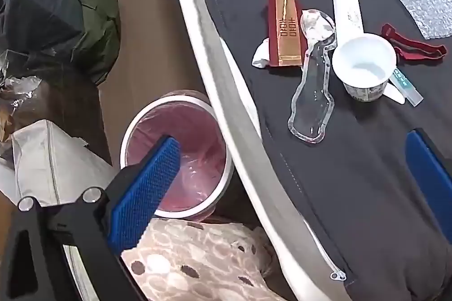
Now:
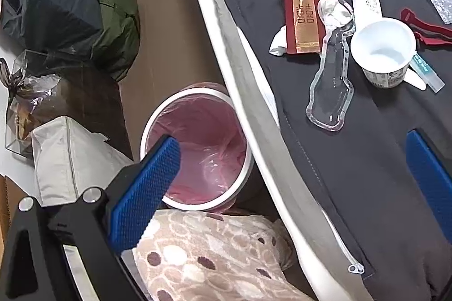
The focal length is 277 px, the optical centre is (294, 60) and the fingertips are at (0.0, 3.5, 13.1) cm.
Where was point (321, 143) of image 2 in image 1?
[302, 154]
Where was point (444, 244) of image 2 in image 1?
[432, 248]
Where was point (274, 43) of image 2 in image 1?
[257, 55]
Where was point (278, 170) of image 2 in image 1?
[259, 179]
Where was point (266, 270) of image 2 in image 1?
[248, 278]
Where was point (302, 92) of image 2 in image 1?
[284, 104]
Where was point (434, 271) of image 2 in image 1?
[414, 278]
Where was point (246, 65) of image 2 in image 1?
[228, 75]
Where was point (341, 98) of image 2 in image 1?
[321, 111]
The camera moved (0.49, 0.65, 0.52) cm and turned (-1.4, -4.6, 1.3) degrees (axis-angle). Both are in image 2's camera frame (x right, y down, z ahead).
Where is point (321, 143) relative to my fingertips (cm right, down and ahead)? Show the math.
Same point in image 1: (302, 154)
Lens distortion: small
Without the rotation = (302, 154) rotated by (1.4, 4.6, -1.3) degrees = (326, 147)
Disparity in x = 326 − 321 = 5 px, too small to triangulate
Depth ≈ 26.1 cm
Right of the camera ≈ 2.6 cm
Down from the camera ≈ 8.1 cm
Offset = (right, down, depth) − fingertips = (2.6, 8.1, 26.1) − (0.0, 3.5, 13.1) = (2.6, 4.6, 13.0) cm
Would the fingertips close on that exact spot? no
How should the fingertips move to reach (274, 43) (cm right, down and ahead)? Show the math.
Same point in image 1: (257, 55)
Lens distortion: small
Without the rotation = (257, 55) rotated by (1.4, 4.6, -1.3) degrees = (279, 49)
Disparity in y = 49 − 43 = 6 px, too small to triangulate
Depth ≈ 32.6 cm
Right of the camera = (x − centre x) × depth ÷ focal length = (274 − 294) × 32.6 ÷ 277 = -2.4 cm
Down from the camera = (y − centre y) × depth ÷ focal length = (43 − 60) × 32.6 ÷ 277 = -2.0 cm
Offset = (right, down, depth) − fingertips = (-2.4, -2.0, 32.6) − (0.0, 3.5, 13.1) = (-2.4, -5.5, 19.5) cm
Would the fingertips close on that exact spot? no
